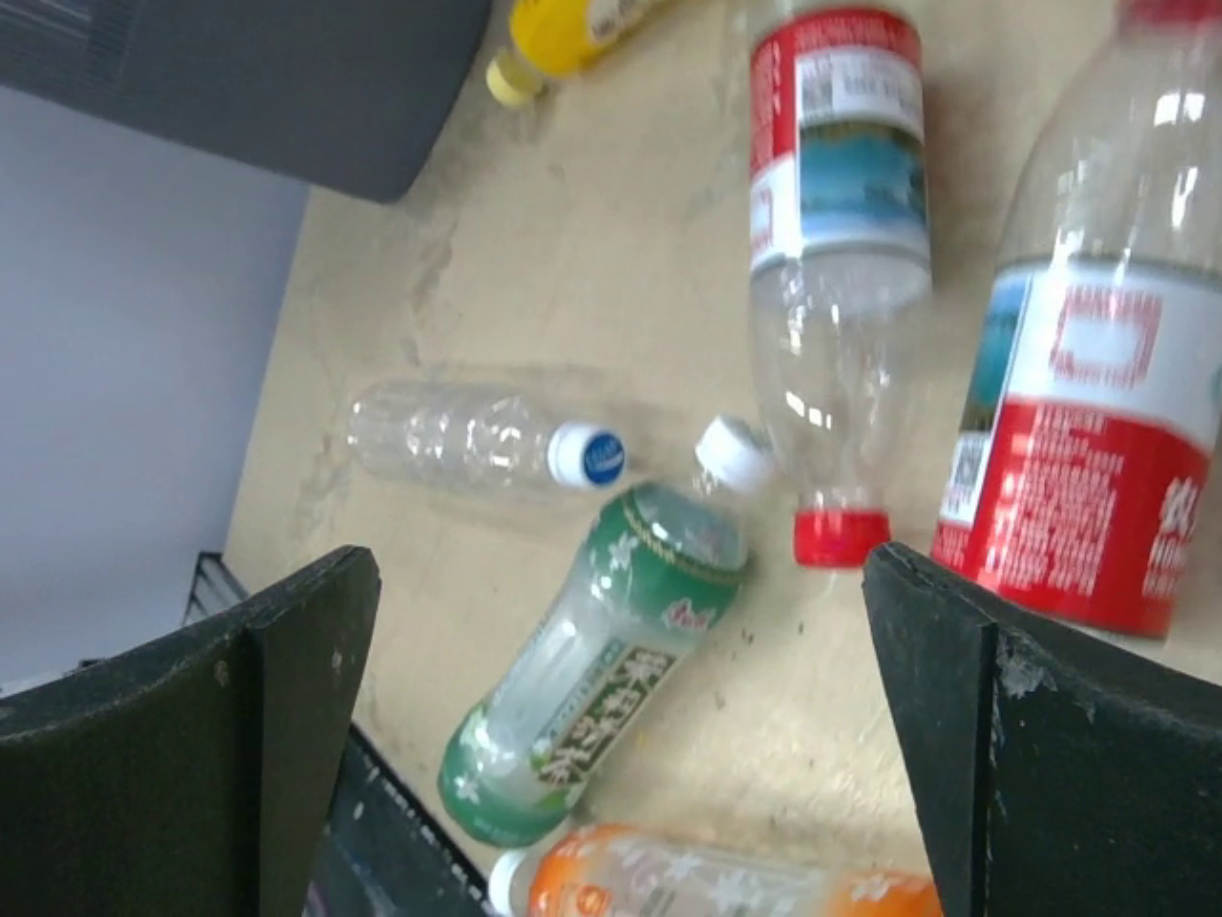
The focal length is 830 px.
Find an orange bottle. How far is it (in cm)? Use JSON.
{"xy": [615, 870], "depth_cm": 30.5}
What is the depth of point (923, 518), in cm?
29.2
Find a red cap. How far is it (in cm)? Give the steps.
Pixel: (835, 533)
Endpoints: (793, 538), (888, 538)
Apparent size = 888 - 793 = 95 px
True size ~ 3.1 cm
Distance = focal length * true size / apparent size = 830 * 3.1 / 95 = 27.1 cm
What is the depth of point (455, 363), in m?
0.542
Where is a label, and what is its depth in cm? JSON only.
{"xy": [1110, 342], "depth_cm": 19.9}
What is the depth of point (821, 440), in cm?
27.9
